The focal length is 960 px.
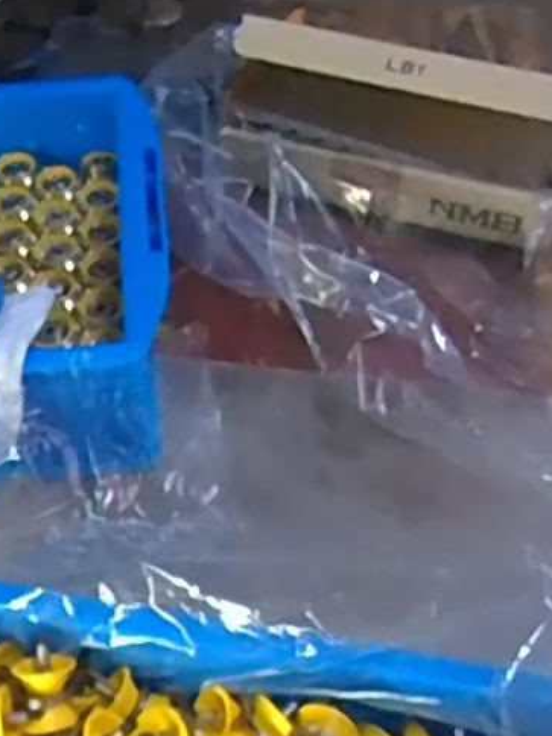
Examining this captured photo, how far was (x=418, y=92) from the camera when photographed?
61.0cm

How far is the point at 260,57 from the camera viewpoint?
0.639m

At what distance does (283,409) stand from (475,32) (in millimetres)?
454

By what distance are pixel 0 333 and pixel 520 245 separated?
1.155 ft

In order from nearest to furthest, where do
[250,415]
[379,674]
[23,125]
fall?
[379,674], [250,415], [23,125]

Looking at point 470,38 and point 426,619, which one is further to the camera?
point 470,38

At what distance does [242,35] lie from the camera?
645 millimetres

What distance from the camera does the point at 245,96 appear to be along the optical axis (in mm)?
661

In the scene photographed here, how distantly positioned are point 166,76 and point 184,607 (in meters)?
0.415

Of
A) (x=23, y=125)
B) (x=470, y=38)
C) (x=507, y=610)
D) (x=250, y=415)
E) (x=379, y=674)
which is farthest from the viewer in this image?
(x=470, y=38)

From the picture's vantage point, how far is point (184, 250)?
0.647 m

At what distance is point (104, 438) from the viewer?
0.470 meters

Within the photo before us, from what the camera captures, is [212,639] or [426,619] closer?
[212,639]

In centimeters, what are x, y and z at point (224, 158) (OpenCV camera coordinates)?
(-3.6, -14.5, 66.0)

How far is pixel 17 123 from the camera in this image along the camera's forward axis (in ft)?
2.063

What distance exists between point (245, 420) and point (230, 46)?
26.6 centimetres

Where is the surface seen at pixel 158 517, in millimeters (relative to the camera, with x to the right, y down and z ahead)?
(-59, 75, 482)

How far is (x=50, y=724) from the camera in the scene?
14.89 inches

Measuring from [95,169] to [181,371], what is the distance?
0.149 meters

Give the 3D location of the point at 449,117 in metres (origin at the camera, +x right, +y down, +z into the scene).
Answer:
(0.112, -0.162, 0.617)

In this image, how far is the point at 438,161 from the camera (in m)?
0.647

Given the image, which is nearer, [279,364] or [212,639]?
[212,639]

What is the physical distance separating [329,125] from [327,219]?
2.80 inches
